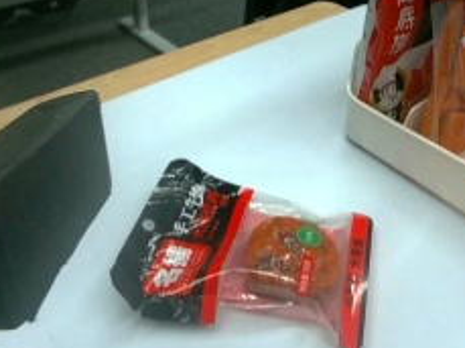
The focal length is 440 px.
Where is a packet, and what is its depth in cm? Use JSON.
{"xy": [226, 247], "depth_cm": 28.0}
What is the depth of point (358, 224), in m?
0.312
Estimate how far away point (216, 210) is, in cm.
31.4
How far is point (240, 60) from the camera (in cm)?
50.8
